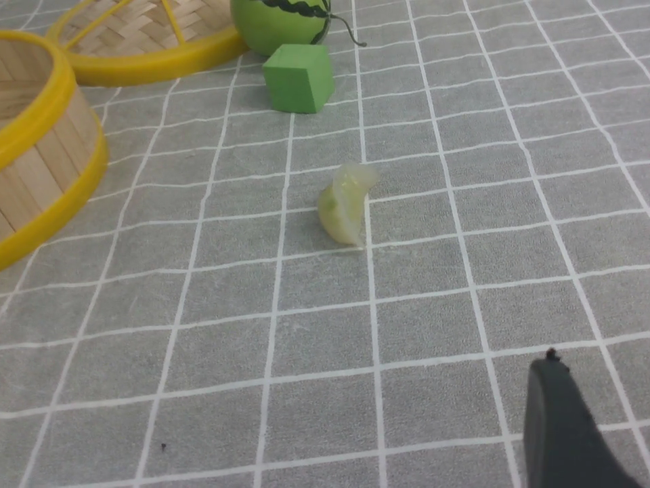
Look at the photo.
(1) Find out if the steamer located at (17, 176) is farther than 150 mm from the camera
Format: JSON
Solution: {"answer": true}
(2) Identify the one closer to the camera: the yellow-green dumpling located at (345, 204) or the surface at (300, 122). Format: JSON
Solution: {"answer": "yellow-green dumpling located at (345, 204)"}
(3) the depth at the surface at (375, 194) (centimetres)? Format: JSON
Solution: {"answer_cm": 35.9}
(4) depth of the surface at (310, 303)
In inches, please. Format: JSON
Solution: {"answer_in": 12.0}
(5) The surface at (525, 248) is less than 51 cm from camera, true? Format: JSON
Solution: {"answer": true}
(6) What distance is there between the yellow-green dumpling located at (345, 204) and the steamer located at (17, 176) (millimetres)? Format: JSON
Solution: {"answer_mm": 181}
